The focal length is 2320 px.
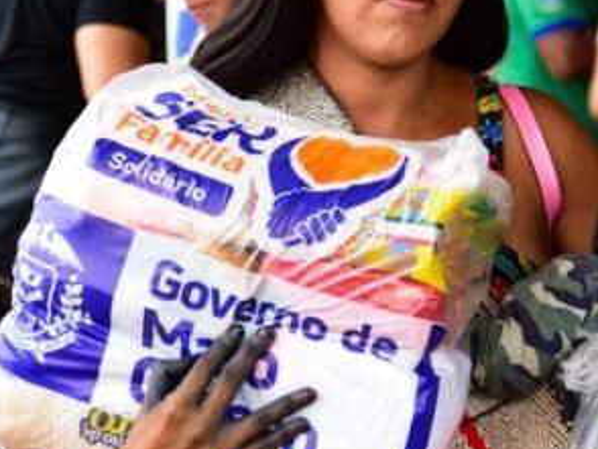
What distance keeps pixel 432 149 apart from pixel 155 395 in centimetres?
32

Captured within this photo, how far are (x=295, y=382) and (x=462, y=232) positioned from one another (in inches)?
7.6

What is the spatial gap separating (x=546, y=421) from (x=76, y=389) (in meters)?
0.44

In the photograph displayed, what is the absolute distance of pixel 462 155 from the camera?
2015mm

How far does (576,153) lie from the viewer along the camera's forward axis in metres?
2.37

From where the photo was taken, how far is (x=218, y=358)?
6.56 ft

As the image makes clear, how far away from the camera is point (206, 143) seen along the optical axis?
2041mm

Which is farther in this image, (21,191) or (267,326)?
(21,191)

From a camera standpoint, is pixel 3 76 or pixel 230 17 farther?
pixel 3 76

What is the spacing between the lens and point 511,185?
2289mm

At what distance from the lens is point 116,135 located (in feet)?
6.74

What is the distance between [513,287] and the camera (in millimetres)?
2194

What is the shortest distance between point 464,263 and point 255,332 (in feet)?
0.63

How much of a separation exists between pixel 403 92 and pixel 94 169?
1.31 feet

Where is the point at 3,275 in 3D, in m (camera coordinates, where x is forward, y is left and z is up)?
(4.51, 0.58, -0.10)

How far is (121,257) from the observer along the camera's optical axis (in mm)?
2019

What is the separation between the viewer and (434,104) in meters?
2.35

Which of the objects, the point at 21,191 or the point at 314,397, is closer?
the point at 314,397

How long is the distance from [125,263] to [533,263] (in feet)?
1.62

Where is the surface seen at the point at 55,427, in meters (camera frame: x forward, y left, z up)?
(2.08, 0.22, -0.18)

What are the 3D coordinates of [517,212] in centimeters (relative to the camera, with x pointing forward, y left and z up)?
(233, -22, 1)
